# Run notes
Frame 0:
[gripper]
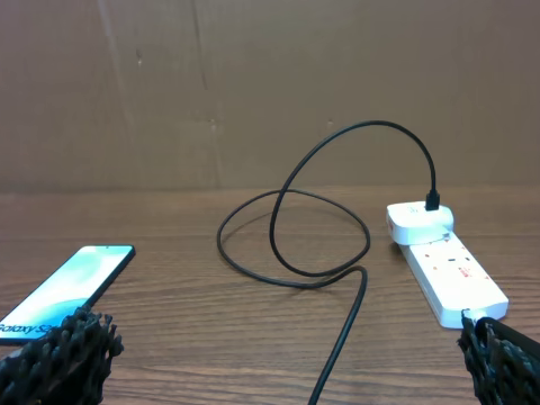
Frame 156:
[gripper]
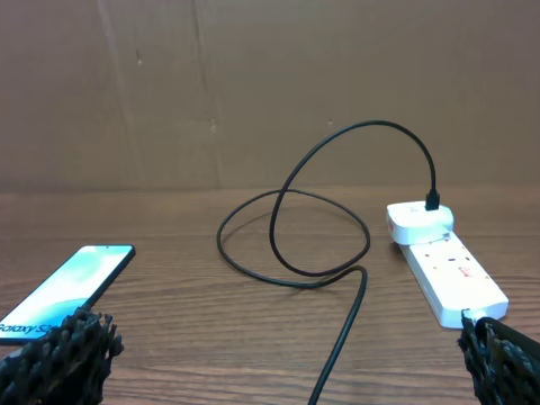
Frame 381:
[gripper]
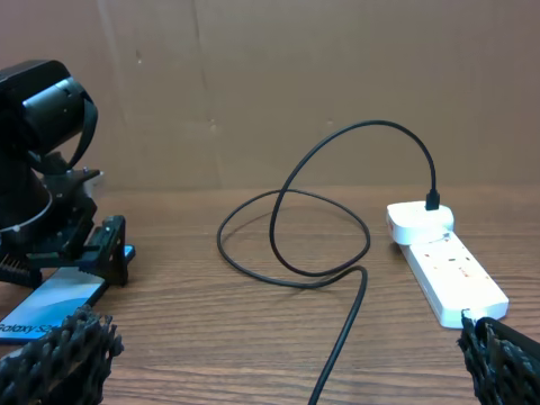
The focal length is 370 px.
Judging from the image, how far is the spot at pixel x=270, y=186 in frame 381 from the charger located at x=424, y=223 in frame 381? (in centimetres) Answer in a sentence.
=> As the crow flies, the spot at pixel x=270, y=186 in frame 381 to the charger located at x=424, y=223 in frame 381 is 31 cm.
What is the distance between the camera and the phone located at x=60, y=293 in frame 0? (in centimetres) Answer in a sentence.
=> The depth at the phone located at x=60, y=293 in frame 0 is 41 cm.
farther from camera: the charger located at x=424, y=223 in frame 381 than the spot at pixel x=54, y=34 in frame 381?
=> No
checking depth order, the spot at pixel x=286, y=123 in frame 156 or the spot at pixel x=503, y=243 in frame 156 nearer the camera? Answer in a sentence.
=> Looking at the spot at pixel x=286, y=123 in frame 156 and the spot at pixel x=503, y=243 in frame 156, what sits nearer the lens is the spot at pixel x=503, y=243 in frame 156.
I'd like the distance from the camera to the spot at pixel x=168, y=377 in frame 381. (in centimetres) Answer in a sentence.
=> The photo places the spot at pixel x=168, y=377 in frame 381 at a depth of 31 cm.
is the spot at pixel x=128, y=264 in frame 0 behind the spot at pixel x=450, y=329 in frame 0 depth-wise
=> Yes
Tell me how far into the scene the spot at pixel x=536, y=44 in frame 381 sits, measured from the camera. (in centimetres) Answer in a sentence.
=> The z-distance from the camera to the spot at pixel x=536, y=44 in frame 381 is 49 cm.
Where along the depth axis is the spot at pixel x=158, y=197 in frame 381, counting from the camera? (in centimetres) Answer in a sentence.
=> The spot at pixel x=158, y=197 in frame 381 sits 64 cm from the camera.
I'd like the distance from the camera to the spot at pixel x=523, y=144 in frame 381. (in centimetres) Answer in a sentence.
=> By my estimate, the spot at pixel x=523, y=144 in frame 381 is 55 cm from the camera.
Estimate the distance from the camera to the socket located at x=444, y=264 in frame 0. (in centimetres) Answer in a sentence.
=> The camera is separated from the socket located at x=444, y=264 in frame 0 by 36 cm.
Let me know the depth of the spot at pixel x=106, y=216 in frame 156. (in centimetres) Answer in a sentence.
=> Along the camera's viewing axis, the spot at pixel x=106, y=216 in frame 156 is 59 cm out.
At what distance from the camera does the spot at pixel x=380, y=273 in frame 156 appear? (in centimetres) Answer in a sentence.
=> The camera is separated from the spot at pixel x=380, y=273 in frame 156 by 40 cm.
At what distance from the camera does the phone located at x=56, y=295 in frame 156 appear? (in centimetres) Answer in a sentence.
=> The phone located at x=56, y=295 in frame 156 sits 40 cm from the camera.
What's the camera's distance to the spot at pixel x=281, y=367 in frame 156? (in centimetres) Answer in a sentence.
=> The camera sees the spot at pixel x=281, y=367 in frame 156 at a depth of 30 cm.
